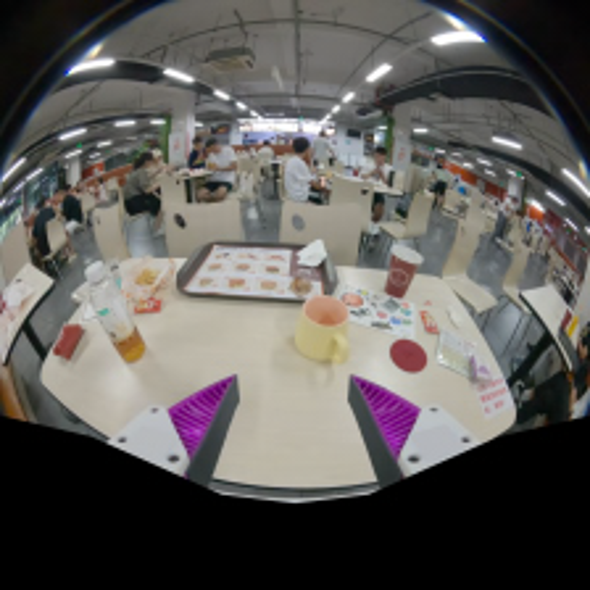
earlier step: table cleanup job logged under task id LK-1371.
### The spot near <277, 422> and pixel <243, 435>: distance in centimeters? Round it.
about 6 cm

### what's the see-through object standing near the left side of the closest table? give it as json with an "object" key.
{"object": "bottle"}

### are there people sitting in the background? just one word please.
yes

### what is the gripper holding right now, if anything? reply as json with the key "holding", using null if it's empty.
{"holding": null}

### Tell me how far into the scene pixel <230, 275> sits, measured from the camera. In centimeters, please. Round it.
about 62 cm

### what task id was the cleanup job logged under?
task id LK-1371

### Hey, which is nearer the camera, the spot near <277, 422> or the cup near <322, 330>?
the spot near <277, 422>

